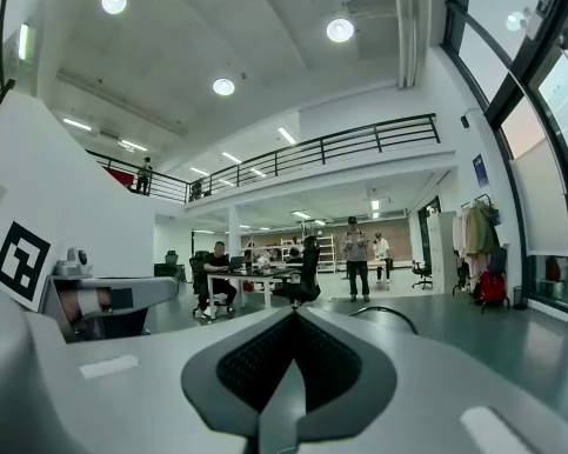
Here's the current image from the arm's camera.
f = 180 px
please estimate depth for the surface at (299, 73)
3.96 metres.
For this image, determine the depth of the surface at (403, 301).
2.42 metres.
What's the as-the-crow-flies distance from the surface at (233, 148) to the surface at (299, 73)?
3.86 metres.
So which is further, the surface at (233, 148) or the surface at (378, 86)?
The surface at (233, 148).
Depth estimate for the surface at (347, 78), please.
3.44 metres.
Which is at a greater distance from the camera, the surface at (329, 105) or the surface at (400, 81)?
The surface at (329, 105).
